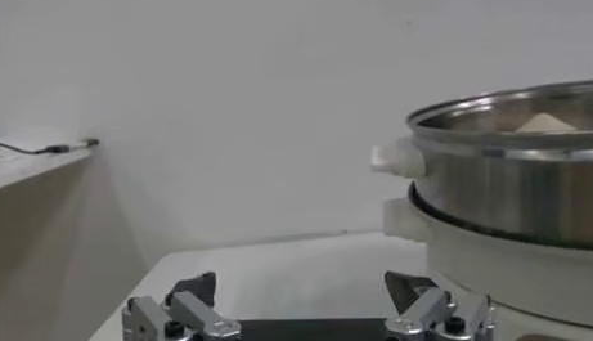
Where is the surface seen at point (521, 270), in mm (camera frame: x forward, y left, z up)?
(287, -151, -68)

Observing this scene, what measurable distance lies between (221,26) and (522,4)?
44.0cm

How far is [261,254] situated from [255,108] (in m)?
0.233

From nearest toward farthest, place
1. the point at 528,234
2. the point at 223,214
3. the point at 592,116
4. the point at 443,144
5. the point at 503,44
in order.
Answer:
1. the point at 528,234
2. the point at 443,144
3. the point at 592,116
4. the point at 503,44
5. the point at 223,214

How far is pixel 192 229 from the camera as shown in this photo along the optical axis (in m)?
0.730

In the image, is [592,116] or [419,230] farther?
[592,116]

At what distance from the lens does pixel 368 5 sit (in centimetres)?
63.2

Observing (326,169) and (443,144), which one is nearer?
(443,144)

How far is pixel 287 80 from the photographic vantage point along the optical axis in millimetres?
664

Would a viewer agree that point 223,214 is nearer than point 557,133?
No

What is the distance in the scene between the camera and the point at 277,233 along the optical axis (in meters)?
0.722

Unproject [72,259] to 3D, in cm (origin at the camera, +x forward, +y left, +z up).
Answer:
(75.5, 41.3, -16.3)

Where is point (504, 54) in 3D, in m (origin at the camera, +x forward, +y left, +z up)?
(0.635, -0.306, 0.170)

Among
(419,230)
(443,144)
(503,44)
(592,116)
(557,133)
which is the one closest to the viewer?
(557,133)

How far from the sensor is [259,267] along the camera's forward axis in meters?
0.633

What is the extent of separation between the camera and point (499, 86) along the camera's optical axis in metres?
0.645

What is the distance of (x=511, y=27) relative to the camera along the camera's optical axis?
2.052ft

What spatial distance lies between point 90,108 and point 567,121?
0.678 meters

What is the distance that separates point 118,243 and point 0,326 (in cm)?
32.1

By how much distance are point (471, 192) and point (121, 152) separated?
585 millimetres

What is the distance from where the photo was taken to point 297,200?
27.82 inches

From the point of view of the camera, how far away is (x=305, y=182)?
69.9 cm

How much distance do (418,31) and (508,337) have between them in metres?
0.464
